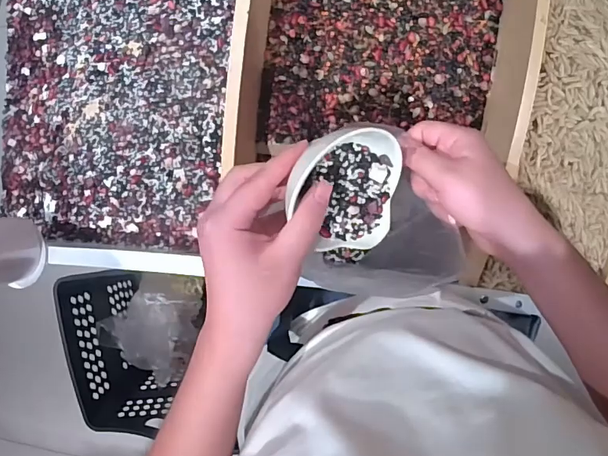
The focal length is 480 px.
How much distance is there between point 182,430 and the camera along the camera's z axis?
0.35m

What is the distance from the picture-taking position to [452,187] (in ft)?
1.20

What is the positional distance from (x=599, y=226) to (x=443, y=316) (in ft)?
1.14

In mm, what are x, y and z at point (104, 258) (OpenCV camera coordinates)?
(-258, 31, 585)

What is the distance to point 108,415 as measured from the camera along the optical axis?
1.00 metres

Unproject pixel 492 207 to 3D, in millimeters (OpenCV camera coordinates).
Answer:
(145, -20, 354)

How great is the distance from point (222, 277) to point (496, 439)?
212 mm

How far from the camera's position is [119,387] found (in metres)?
1.08

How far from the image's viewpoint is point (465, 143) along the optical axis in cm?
37.5

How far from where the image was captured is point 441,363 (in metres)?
0.31

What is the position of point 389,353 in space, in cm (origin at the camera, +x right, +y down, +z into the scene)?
(6.1, 8.8, 32.9)

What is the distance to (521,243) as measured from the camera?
1.139 feet

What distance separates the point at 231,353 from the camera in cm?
34.1

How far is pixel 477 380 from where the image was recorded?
0.965 feet
